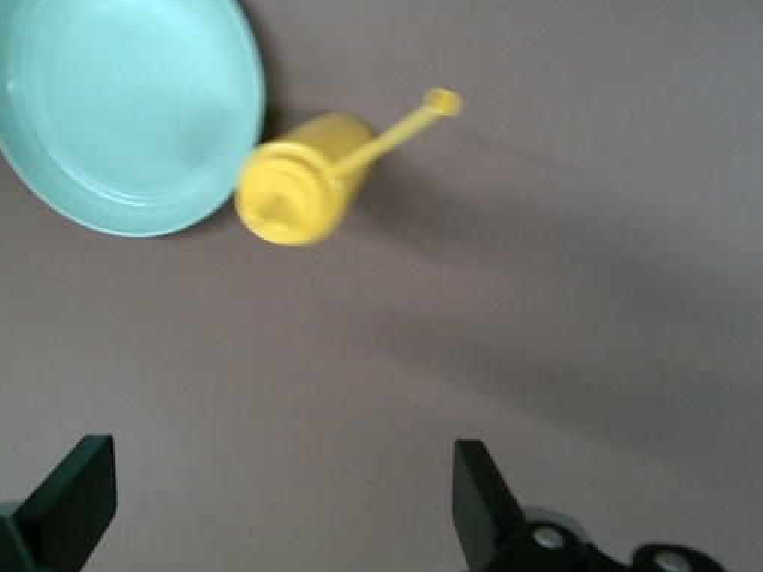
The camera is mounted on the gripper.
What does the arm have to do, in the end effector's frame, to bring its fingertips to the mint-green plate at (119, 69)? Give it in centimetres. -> 12.8 centimetres left, 15.0 centimetres up and 24.7 centimetres forward.
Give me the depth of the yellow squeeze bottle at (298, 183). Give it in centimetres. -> About 24.1 centimetres.
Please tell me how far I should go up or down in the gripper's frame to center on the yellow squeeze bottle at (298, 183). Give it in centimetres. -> 7.5 centimetres up.
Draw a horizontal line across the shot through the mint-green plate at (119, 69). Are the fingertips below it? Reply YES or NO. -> YES.
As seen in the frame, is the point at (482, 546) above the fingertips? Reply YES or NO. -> NO.
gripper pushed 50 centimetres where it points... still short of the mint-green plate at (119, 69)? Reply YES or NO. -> NO.
